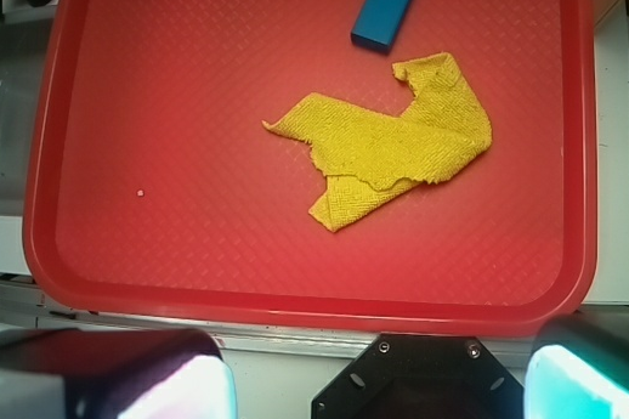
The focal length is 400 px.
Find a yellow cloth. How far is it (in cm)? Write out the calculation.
Position in the image: (391, 145)
Endpoints: (316, 166), (474, 93)
Size in the image = √((474 - 316)² + (166 - 93)²) = 174 px
Physical size ≈ 12.7 cm
Distance = focal length · physical size / size in the image = 400 · 12.7 / 174 = 29.2 cm
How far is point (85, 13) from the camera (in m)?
0.31
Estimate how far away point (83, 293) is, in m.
0.28
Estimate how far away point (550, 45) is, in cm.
30.2
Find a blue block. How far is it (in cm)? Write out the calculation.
Position in the image: (385, 9)
Endpoints: (365, 0), (403, 17)
Size in the image = √((403 - 365)² + (17 - 0)²) = 42 px
Physical size ≈ 3.1 cm
Distance = focal length · physical size / size in the image = 400 · 3.1 / 42 = 29.5 cm
